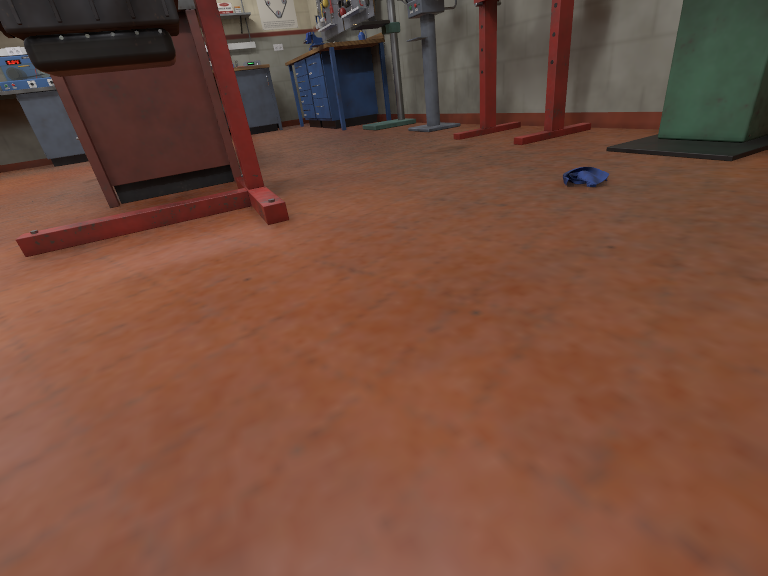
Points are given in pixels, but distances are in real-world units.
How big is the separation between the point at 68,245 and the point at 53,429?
3.877 feet

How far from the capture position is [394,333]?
0.694 m

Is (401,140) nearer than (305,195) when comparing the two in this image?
No

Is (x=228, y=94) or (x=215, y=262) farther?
(x=228, y=94)

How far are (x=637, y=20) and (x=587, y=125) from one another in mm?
544

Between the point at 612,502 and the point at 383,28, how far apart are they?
4491 mm

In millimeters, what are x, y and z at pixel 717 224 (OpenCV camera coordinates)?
(805, -153, 940)

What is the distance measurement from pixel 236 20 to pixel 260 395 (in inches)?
271.54

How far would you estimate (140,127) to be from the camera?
2.022 m

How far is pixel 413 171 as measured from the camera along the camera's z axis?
194.8 centimetres

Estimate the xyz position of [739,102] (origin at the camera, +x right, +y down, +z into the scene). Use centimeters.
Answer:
(138.4, -72.2, 151.6)

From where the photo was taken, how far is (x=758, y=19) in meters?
1.400

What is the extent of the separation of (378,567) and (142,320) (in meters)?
0.751

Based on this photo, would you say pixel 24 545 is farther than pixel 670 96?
No

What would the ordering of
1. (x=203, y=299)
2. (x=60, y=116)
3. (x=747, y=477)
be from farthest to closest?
(x=60, y=116) > (x=203, y=299) > (x=747, y=477)

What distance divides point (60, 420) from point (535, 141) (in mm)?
2410

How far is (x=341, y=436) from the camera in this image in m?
0.501

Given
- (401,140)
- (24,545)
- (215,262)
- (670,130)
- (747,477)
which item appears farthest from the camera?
(401,140)

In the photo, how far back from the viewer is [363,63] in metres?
4.716

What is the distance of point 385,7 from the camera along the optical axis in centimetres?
418.7

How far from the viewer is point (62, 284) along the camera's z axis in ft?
3.683

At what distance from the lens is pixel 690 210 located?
3.413ft

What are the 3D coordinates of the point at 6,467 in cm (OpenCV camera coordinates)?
(-50.7, 24.1, 52.3)
